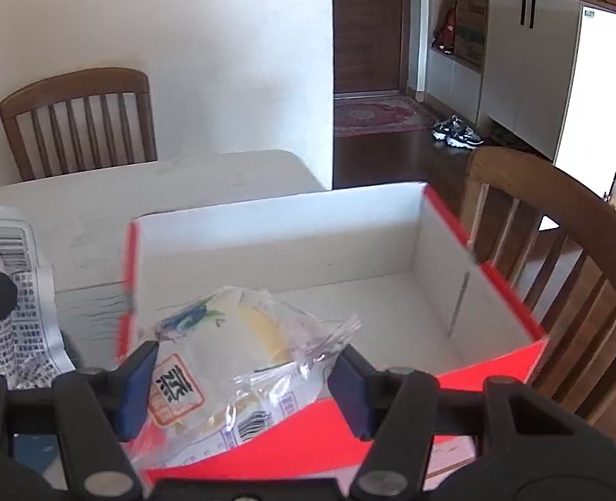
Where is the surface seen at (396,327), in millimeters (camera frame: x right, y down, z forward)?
(85, 72, 431)

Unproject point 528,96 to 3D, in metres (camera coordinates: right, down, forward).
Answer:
(1.111, -0.742, 2.033)

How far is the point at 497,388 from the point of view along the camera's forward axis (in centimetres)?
8.5

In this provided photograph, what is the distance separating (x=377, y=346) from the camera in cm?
41.3

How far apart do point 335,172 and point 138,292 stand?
1.992 meters

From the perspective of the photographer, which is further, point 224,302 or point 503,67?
point 503,67

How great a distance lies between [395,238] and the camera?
460 mm

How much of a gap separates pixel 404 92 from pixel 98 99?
2.443m

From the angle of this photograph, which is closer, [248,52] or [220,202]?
[220,202]

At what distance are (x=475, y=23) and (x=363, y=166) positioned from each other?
3.591 ft

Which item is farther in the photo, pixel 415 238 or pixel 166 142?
pixel 166 142

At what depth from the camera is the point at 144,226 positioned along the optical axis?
0.384 metres

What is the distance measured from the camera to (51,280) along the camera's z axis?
170 mm

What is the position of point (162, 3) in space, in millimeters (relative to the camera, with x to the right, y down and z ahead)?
(-376, -669, 1084)

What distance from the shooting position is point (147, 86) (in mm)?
1135

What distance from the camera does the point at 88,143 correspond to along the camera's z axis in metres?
1.228

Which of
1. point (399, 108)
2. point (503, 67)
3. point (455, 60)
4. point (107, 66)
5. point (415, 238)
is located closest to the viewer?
point (415, 238)

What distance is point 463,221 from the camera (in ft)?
2.617

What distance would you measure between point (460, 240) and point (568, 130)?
56.03 inches

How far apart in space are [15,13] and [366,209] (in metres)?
1.147

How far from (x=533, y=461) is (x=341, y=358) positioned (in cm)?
7.0

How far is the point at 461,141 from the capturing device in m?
2.442

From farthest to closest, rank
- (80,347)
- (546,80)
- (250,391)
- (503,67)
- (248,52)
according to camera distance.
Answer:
(503,67) > (546,80) > (248,52) > (80,347) > (250,391)
